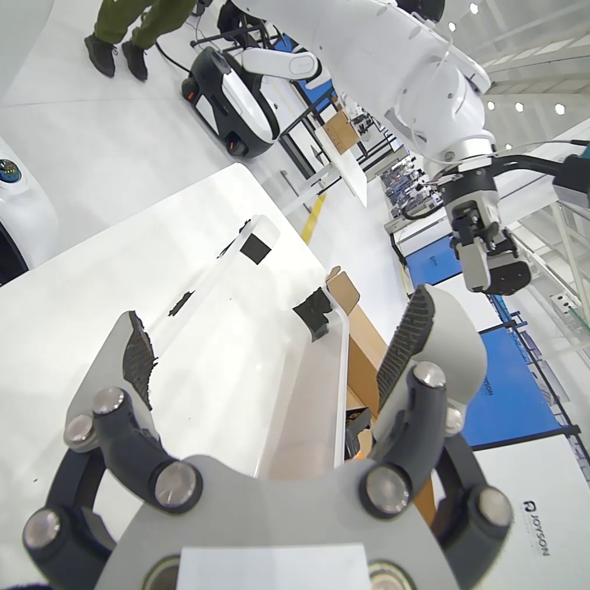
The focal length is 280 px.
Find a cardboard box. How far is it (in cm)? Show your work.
Pixel: (340, 131)
Edges: (332, 117), (351, 146)
Apparent span = √((351 − 332)² + (146 − 117)²) = 35 px
Real span ≈ 18.3 cm
Distance from the camera = focal length × real span ÷ apparent span = 280 × 18.3 ÷ 35 = 146.4 cm
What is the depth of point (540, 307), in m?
4.33
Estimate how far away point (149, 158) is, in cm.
132.0
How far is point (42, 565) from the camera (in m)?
0.05
